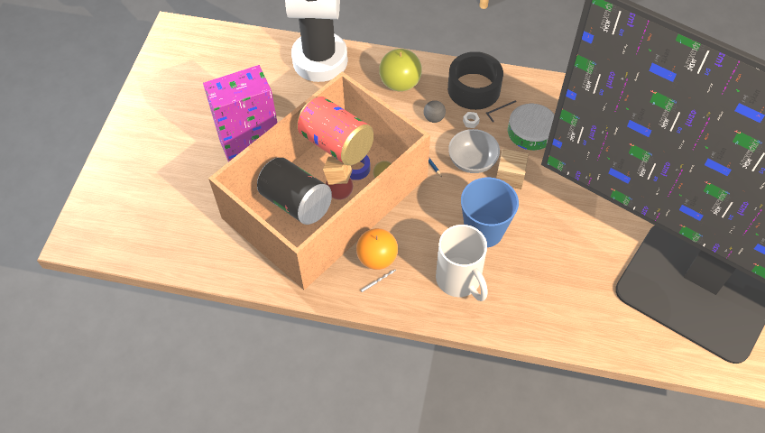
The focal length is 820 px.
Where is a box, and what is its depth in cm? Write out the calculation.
Pixel: (241, 108)
Endpoints: (214, 122), (274, 103)
Size in pixels = sqrt((274 - 214)**2 + (122 - 103)**2) = 63 px
Real size ~ 10.2 cm
Depth = focal length * real size / size in pixels = 820 * 10.2 / 63 = 132.8 cm
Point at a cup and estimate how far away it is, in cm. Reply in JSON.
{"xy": [489, 207], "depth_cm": 137.2}
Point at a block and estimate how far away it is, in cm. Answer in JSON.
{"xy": [336, 171], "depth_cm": 134.1}
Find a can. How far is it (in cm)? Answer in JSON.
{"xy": [530, 126], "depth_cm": 144.6}
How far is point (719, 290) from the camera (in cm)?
128.4
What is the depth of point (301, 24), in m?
1.465
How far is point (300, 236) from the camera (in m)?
1.370
